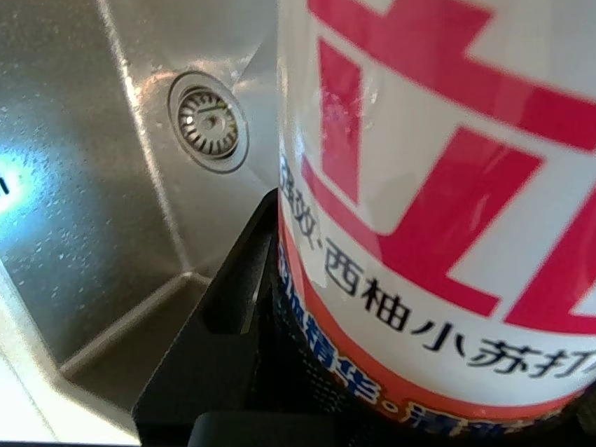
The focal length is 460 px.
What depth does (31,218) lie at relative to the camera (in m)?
0.50

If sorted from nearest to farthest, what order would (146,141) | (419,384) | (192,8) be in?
(419,384) → (192,8) → (146,141)

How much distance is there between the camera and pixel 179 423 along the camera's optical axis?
66 millimetres

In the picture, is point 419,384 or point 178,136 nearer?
point 419,384

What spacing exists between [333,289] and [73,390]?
57.2cm

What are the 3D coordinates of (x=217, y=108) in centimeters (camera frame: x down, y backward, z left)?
(-12.4, -49.8, 8.5)

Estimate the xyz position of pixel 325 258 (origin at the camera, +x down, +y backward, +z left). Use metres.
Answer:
(0.005, -0.060, -0.004)

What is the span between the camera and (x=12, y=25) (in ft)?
1.47

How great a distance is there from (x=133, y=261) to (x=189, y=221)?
0.09m

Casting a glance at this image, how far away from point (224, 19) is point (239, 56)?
0.116 feet

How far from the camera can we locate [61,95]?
495 millimetres

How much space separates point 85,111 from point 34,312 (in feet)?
0.74

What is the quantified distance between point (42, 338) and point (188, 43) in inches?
14.24

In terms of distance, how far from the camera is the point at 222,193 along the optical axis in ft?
1.82

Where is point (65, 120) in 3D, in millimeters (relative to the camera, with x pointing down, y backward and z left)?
(-109, -503, 243)

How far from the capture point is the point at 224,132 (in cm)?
50.8

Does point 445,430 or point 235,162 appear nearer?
point 445,430

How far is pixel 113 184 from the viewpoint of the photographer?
1.835 feet

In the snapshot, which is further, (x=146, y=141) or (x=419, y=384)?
(x=146, y=141)

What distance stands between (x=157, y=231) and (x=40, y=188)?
0.510 feet

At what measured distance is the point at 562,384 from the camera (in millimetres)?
59

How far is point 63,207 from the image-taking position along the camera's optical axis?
1.708 feet

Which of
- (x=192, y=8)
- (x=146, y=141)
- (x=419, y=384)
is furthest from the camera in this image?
(x=146, y=141)
